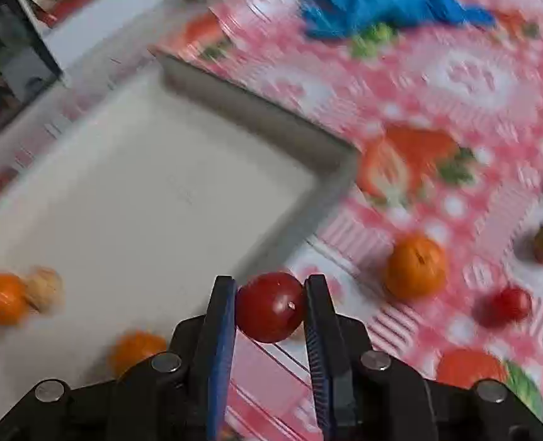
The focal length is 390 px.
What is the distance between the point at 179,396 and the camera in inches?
3.07

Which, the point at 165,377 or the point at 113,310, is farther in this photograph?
the point at 113,310

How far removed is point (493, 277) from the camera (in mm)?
208

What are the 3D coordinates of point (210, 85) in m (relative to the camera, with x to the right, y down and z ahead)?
(-0.050, -0.109, 0.299)

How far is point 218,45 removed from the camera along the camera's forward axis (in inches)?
14.22

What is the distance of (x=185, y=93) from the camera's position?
328mm

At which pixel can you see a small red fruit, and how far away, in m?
[511,306], 0.181 m

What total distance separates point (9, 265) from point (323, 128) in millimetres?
269

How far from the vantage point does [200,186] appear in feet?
0.897

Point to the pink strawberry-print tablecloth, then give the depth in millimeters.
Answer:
(467, 75), 296 millimeters

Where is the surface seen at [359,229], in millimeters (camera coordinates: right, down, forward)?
(56, 6, 241)

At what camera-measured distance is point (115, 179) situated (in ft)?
0.953

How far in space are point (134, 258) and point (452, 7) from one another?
1.321ft

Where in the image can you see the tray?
[328,170]

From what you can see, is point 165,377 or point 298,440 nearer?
point 165,377

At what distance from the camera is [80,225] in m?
0.273

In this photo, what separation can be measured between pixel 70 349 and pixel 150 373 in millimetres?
188

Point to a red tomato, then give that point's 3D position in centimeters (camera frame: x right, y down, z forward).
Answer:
(271, 306), at (0.0, 2.8, 12.2)

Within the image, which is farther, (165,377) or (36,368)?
(36,368)

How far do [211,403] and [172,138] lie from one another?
0.259m

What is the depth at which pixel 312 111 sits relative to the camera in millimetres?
301
